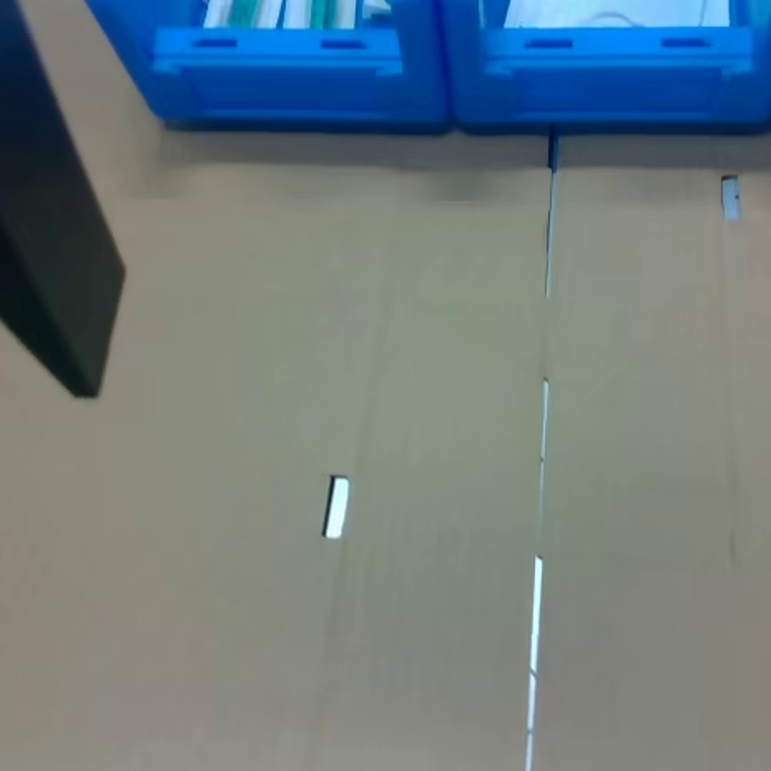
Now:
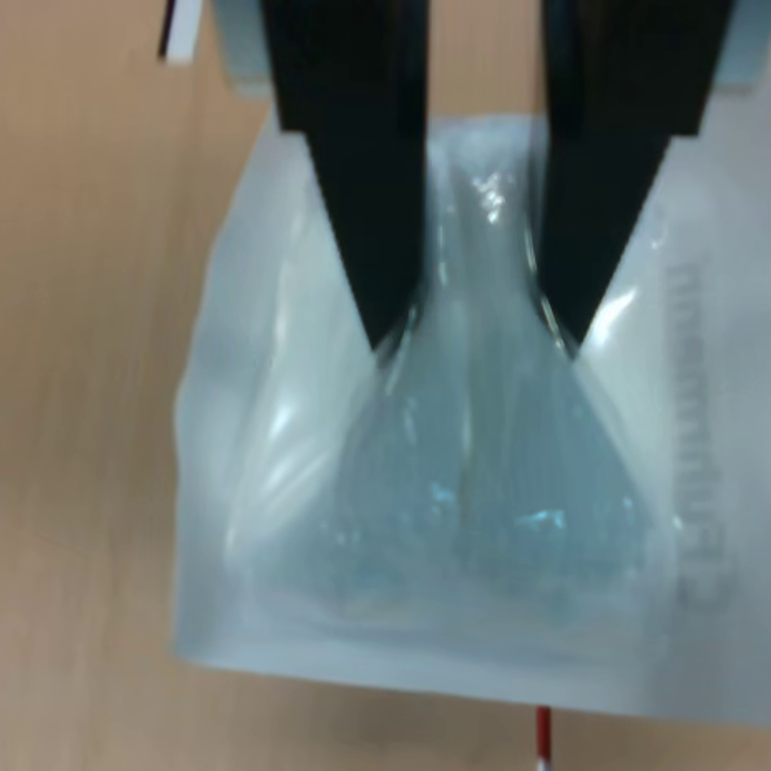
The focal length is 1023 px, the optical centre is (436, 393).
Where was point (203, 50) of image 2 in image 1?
[348, 524]
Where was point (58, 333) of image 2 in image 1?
[269, 711]
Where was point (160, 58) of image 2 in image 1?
[324, 530]
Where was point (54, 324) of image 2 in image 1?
[266, 706]
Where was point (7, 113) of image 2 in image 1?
[242, 570]
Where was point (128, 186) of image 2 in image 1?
[306, 617]
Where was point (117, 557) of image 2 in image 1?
out of view
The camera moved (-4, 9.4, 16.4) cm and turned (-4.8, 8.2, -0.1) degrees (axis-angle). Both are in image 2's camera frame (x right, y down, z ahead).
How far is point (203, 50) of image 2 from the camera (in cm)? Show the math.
In image 1: (348, 524)
Lens distortion: small
Without the rotation = (348, 524) rotated by (4.8, -8.2, 0.1) degrees = (199, 439)
Disparity in y = 439 - 50 = 389 px
Pixels from centre = 439 - 393 = 46 px
Depth = (focal length * move down - pixels from centre * move ahead) / disparity = (1023 * 9.4 - 46 * 16.4) / 389 = (9616.2 - 754.4) / 389 = 8861.8 / 389 = 22.8 cm
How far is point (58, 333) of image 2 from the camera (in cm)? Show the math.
In image 1: (269, 711)
Lens distortion: small
Without the rotation = (269, 711) rotated by (4.8, -8.2, 0.1) degrees = (119, 628)
Disparity in y = 628 - 333 = 295 px
Pixels from centre = 628 - 393 = 235 px
Depth = (focal length * move down - pixels from centre * move ahead) / disparity = (1023 * 9.4 - 235 * 16.4) / 295 = (9616.2 - 3854) / 295 = 5762.2 / 295 = 19.5 cm
